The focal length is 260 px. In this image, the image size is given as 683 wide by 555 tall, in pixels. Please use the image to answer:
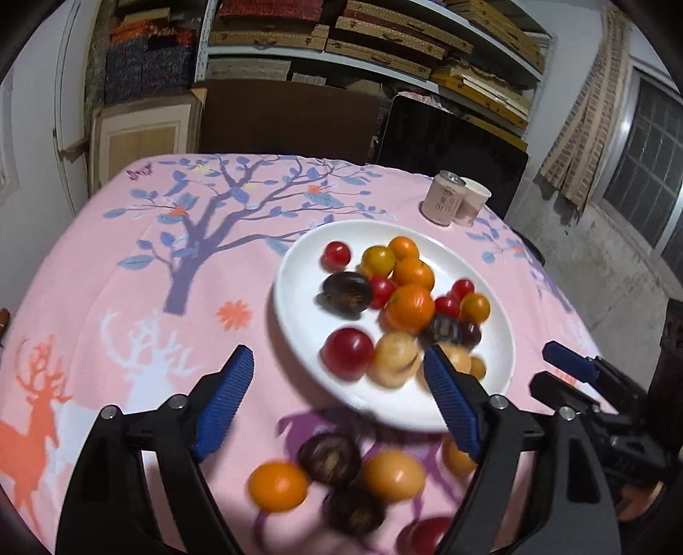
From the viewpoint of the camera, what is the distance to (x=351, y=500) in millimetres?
121

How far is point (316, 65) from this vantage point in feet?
3.07

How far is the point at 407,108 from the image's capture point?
1.00m

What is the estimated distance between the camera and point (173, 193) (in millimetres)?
338

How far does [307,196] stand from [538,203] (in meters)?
1.64

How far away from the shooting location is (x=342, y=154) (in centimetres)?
118.3

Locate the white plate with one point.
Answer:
[298, 325]

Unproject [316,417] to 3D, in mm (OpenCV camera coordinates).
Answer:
(-16, 101, 177)

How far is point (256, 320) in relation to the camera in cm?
22.4

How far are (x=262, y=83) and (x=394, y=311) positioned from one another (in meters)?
1.19

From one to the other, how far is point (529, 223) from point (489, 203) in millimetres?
326

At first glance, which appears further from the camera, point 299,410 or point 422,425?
point 299,410

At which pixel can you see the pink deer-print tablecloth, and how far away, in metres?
[127,265], 0.223 metres

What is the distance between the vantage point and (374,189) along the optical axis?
48.2 cm

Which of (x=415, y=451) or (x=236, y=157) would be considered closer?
(x=415, y=451)

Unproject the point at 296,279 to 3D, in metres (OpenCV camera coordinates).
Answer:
(-0.038, -0.002, 0.241)

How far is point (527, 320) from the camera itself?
0.31 meters

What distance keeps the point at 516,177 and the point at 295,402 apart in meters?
1.82

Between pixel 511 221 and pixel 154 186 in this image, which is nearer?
pixel 154 186
